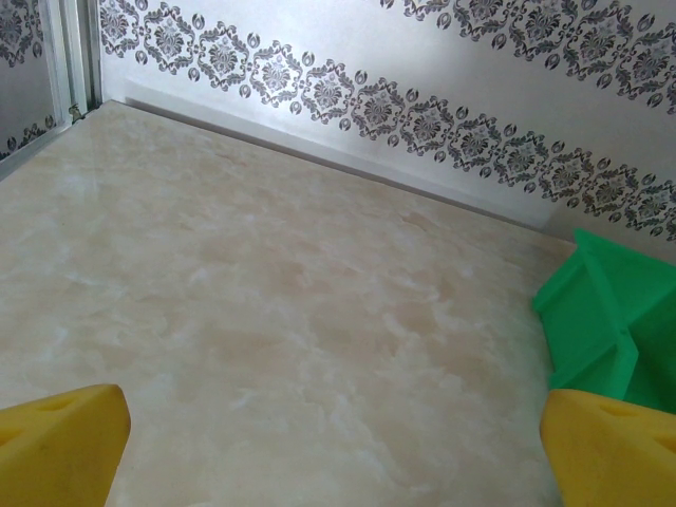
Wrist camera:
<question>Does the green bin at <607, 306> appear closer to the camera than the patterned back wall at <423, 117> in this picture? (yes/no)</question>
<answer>yes</answer>
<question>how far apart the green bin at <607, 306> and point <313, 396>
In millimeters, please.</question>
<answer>222 mm</answer>
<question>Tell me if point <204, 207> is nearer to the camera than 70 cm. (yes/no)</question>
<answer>yes</answer>
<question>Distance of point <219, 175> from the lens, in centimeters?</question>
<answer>41.5 cm</answer>
